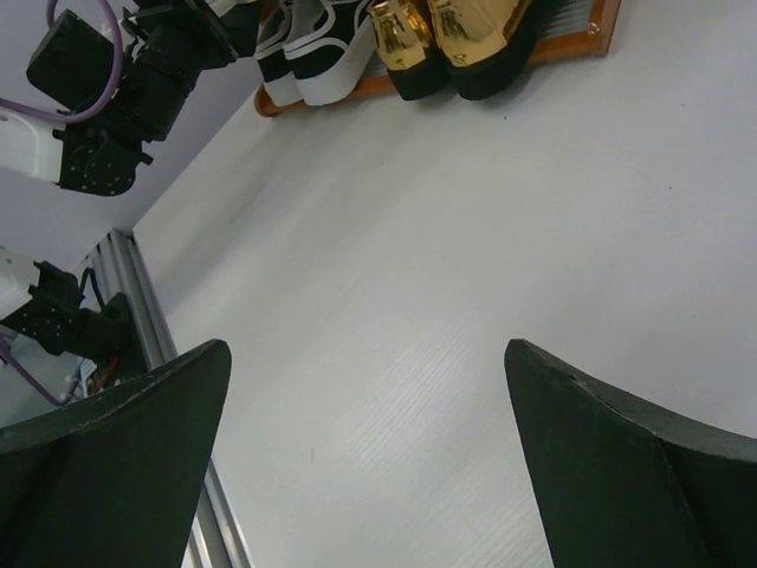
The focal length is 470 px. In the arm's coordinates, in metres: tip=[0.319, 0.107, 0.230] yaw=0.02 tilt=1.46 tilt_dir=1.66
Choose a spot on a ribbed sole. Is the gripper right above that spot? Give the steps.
Ribbed sole: at (419, 82)
Where the gripper would land: (530, 469)
Error right in the image ~ -0.036 m
Error up in the image ~ 0.378 m
Image right, in the arm's axes = (cos(yaw), sin(yaw)) = (cos(0.02), sin(0.02)) = (1.000, 0.020)
Image up, in the arm's axes = (-sin(yaw), cos(yaw)) = (-0.020, 1.000)
Move = error right * image right + error up * image up = -0.036 * (1.000, 0.020) + 0.378 * (-0.020, 1.000) = (-0.044, 0.377) m
Target = tip + move = (0.319, 0.107) + (-0.044, 0.377) = (0.275, 0.484) m
Length of the move = sqrt((-0.044)**2 + 0.377**2) = 0.380 m
Lined up (within 0.02 m)? 0.380 >= 0.02, so no
